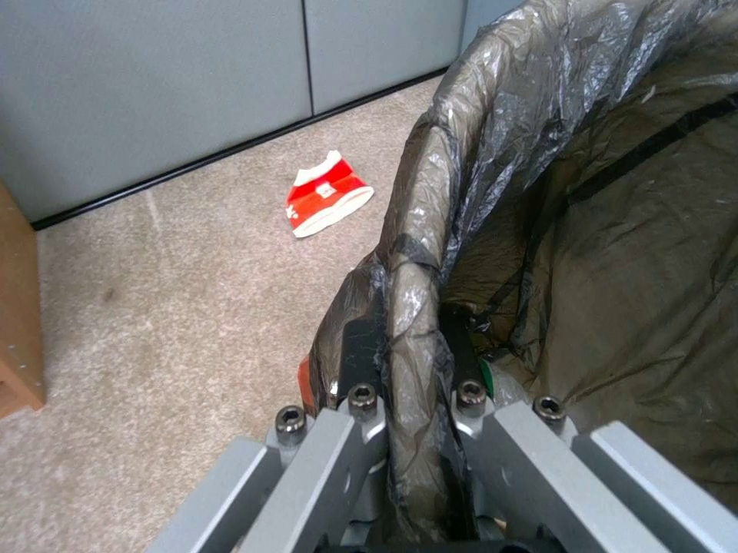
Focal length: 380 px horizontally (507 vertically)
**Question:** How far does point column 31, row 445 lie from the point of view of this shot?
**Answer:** 47.9 cm

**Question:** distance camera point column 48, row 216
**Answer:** 70.9 cm

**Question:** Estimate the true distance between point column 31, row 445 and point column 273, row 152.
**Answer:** 55.8 cm

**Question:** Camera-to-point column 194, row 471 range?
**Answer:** 46.3 cm

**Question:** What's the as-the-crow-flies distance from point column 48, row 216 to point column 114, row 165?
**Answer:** 13.7 cm

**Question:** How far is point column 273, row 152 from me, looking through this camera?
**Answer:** 83.7 cm

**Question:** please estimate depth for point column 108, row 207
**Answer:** 73.9 cm

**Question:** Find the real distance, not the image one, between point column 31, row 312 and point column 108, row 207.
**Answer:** 22.2 cm

